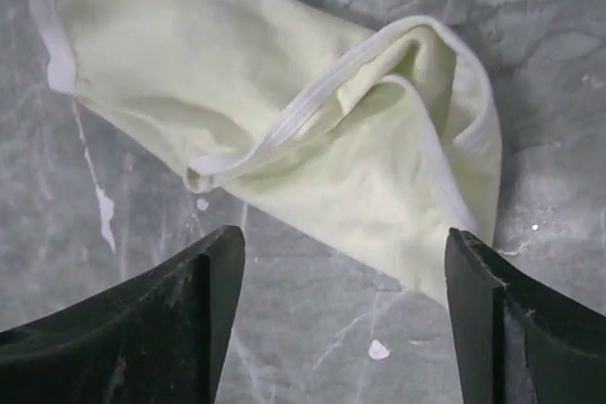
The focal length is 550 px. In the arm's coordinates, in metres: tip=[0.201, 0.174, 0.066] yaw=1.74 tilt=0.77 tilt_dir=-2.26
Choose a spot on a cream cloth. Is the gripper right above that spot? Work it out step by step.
Cream cloth: pixel (323, 116)
Going straight down, the gripper lands at: (404, 202)
Offset right in the picture ~ -0.031 m
Offset up in the picture ~ 0.024 m
Picture right, in the arm's axes = (cos(yaw), sin(yaw)) = (cos(1.74), sin(1.74)) = (-0.168, 0.986)
Picture up, in the arm's axes = (-sin(yaw), cos(yaw)) = (-0.986, -0.168)
Move = offset right * picture right + offset up * picture up = -0.031 * (-0.168, 0.986) + 0.024 * (-0.986, -0.168) = (-0.018, -0.035) m
New position = tip + move = (0.201, 0.174) + (-0.018, -0.035) = (0.183, 0.139) m
Length of the move = sqrt((-0.018)**2 + (-0.035)**2) = 0.039 m
Lined up (within 0.02 m)? 0.039 >= 0.02, so no
